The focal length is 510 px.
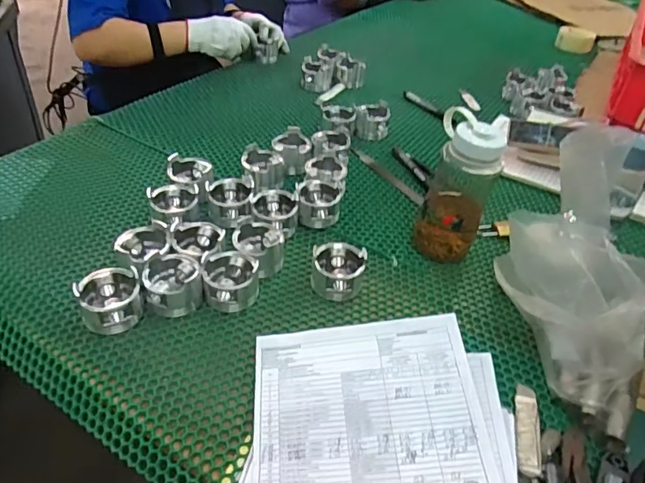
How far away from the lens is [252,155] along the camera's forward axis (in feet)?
2.533

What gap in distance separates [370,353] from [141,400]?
0.232 m

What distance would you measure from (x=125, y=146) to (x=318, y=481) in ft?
2.091

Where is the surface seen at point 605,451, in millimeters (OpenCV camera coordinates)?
(268, 199, 481)

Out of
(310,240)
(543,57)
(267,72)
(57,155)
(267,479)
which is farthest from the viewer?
(543,57)

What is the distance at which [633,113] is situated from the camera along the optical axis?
3.195 ft

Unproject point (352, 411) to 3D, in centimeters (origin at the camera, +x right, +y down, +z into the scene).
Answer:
(2.8, 15.9, 47.6)

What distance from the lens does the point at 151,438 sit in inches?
18.69

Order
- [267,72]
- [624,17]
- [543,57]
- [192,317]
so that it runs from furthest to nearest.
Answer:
1. [624,17]
2. [543,57]
3. [267,72]
4. [192,317]

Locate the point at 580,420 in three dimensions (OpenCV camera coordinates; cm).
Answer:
(25.8, 17.9, 50.7)

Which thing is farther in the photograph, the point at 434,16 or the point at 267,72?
the point at 434,16

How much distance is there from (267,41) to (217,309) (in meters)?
0.789

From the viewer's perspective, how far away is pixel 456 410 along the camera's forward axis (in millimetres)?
471

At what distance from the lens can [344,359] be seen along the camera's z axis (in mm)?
511

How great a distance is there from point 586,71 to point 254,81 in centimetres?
86.5

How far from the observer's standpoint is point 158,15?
106.8cm

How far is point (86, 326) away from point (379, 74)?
912 millimetres

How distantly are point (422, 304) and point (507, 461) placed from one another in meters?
0.217

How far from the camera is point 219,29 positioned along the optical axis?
1026 mm

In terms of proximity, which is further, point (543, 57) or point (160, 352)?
point (543, 57)

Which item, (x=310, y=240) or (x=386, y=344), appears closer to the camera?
(x=386, y=344)

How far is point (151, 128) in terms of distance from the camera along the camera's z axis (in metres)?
0.893

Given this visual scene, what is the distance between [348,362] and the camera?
51.0 cm
